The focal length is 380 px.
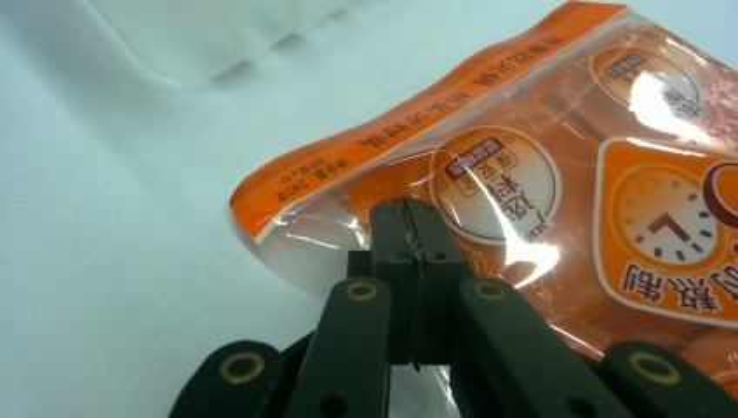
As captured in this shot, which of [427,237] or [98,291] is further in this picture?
[98,291]

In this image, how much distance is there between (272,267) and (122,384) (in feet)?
0.167

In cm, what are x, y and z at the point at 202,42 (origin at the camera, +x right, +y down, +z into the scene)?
(-6.8, -6.8, 15.5)

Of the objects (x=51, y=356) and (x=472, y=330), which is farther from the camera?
(x=51, y=356)

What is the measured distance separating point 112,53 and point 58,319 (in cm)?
11.1

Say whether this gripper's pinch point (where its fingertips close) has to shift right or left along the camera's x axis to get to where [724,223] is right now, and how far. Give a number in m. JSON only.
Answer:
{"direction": "right", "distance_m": 0.083}

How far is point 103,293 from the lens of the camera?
115 mm

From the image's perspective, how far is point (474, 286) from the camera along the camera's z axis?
2.81 inches

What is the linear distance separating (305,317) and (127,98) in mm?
113

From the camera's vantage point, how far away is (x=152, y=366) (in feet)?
0.349

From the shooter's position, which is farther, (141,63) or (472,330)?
(141,63)

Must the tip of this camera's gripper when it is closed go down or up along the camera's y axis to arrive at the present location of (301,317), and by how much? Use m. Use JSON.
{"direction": "down", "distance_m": 0.026}

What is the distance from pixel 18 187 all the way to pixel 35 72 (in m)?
0.055

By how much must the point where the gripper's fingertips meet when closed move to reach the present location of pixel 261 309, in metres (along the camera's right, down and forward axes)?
(-0.041, 0.024, 0.001)

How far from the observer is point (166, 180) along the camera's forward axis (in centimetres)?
13.3

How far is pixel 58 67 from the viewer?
155 mm

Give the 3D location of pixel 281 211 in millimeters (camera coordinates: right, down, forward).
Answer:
(-24, 1, 103)

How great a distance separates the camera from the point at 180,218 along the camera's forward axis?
126 mm

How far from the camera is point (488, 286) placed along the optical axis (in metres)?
0.072

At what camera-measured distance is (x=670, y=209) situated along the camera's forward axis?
0.326 ft

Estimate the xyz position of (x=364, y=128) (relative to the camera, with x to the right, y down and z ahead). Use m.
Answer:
(-0.001, -0.029, 0.137)

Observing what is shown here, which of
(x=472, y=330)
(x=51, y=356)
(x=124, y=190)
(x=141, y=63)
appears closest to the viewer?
(x=472, y=330)

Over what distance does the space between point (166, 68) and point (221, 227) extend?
7.9 cm

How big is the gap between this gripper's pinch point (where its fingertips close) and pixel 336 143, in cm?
3.3

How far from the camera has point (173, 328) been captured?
11.1 cm

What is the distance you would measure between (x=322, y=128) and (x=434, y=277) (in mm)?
87

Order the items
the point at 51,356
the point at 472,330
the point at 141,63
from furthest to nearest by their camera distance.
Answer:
1. the point at 141,63
2. the point at 51,356
3. the point at 472,330
